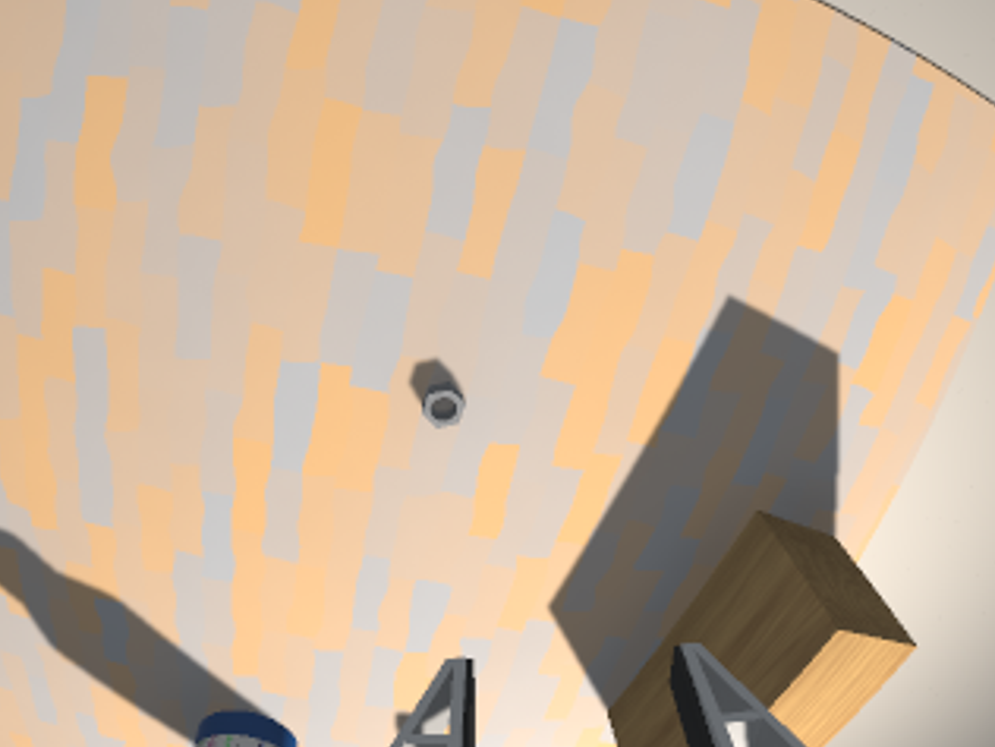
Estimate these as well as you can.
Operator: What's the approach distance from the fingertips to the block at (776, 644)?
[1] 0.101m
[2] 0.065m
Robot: 1
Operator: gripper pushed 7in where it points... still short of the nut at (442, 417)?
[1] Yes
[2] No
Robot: 2
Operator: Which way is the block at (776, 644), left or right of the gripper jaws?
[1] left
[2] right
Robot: 2
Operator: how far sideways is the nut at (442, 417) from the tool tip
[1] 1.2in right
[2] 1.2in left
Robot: 2
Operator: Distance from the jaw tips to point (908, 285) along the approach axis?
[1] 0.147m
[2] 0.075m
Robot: 1
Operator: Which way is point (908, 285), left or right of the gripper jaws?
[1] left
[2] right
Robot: 2
